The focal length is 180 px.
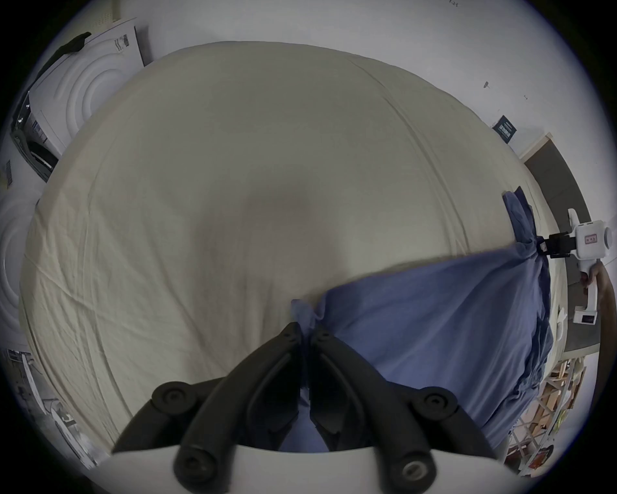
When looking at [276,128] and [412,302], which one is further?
[276,128]

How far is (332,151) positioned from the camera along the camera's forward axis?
0.545ft

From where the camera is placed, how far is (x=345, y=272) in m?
0.13

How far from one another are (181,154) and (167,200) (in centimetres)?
5.5

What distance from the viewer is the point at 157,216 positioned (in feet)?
0.40

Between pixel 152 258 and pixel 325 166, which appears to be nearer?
pixel 152 258

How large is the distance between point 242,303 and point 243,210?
70 millimetres

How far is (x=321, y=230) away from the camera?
138 millimetres

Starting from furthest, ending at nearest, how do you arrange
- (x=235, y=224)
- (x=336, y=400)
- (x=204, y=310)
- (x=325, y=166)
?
(x=325, y=166), (x=235, y=224), (x=204, y=310), (x=336, y=400)

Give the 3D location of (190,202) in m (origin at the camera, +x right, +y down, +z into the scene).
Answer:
(-0.098, -0.037, 0.130)

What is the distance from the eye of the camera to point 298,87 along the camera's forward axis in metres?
0.21

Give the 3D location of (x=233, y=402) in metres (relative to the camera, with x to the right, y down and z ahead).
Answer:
(-0.024, 0.050, 0.042)

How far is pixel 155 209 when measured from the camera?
12.4cm

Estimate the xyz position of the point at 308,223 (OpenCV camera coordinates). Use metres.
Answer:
(0.000, -0.018, 0.138)

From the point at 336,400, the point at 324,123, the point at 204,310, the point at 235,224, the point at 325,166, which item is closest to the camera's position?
the point at 336,400

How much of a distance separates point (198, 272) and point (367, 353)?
13.2cm

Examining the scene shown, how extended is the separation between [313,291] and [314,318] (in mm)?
19

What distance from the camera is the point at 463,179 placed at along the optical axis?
198mm

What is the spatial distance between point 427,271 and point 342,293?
82 mm

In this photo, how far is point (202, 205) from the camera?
131mm

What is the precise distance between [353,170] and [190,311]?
0.589 ft

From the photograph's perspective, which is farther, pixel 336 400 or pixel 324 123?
pixel 324 123

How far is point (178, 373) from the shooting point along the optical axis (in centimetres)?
9.0
